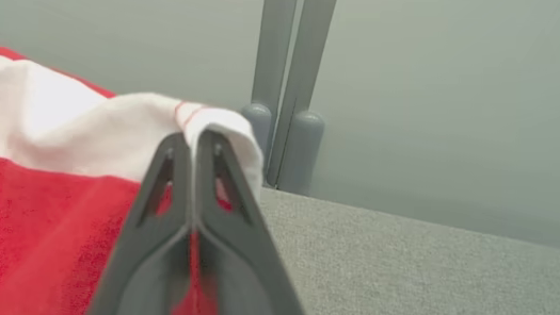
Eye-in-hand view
### How far do you reckon the point at (x=559, y=42) is from the point at (x=506, y=167)?
[1] 179 millimeters
[2] 20 millimeters
[3] 86 millimeters
[4] 41 millimeters
1

### How far do you reckon the point at (x=319, y=134) is from the point at (x=495, y=145)?
[1] 93 millimeters
[2] 204 millimeters
[3] 138 millimeters
[4] 63 millimeters
2

### How far do you reckon the point at (x=238, y=29) is from the point at (x=179, y=2)?
[1] 135 millimeters
[2] 76 millimeters
[3] 42 millimeters
[4] 24 millimeters
2

